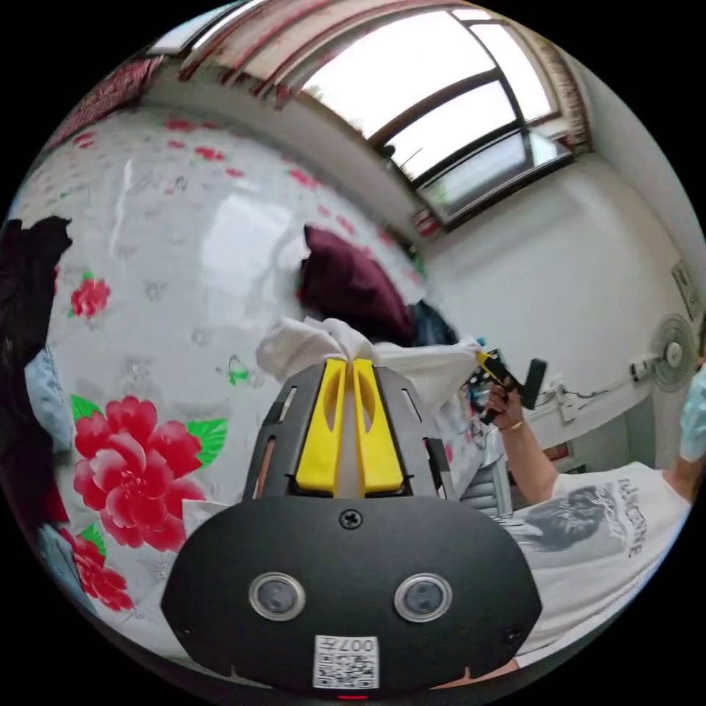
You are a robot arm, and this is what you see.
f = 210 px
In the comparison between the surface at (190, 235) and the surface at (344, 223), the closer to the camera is the surface at (190, 235).
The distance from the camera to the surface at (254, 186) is 636 mm.
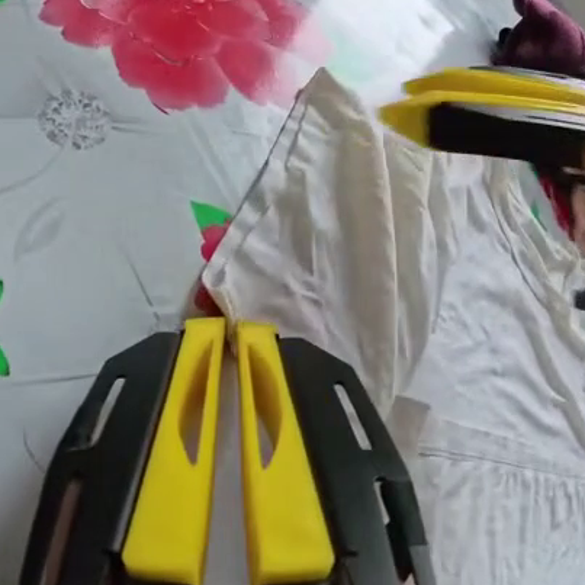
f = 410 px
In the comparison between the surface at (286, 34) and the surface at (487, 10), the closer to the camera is the surface at (286, 34).
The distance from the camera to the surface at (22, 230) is 165 mm.
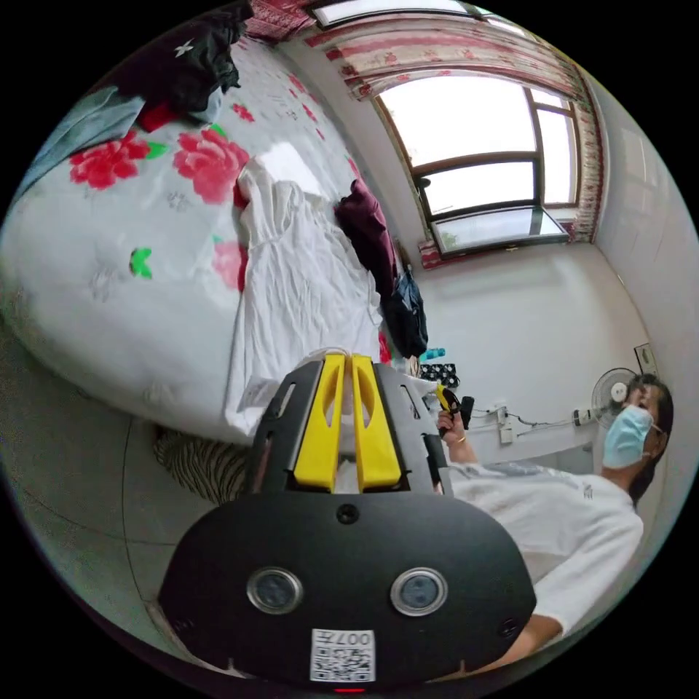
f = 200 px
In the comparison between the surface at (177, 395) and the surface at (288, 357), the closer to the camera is the surface at (177, 395).
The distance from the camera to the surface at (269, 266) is 364 mm.
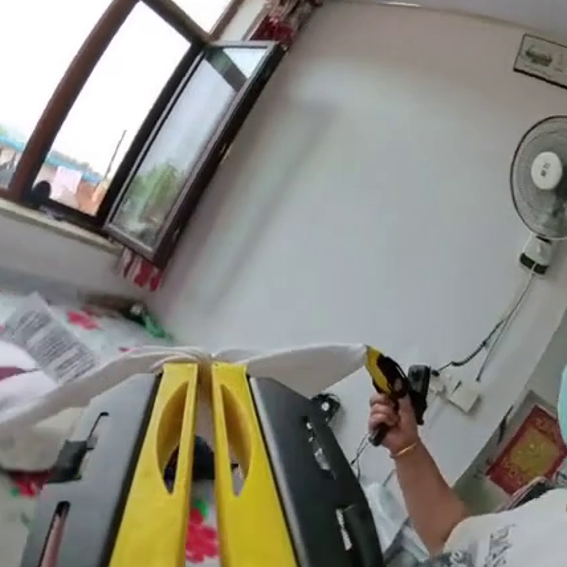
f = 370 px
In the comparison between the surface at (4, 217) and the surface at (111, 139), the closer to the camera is the surface at (4, 217).
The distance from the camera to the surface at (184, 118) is 2612 mm.
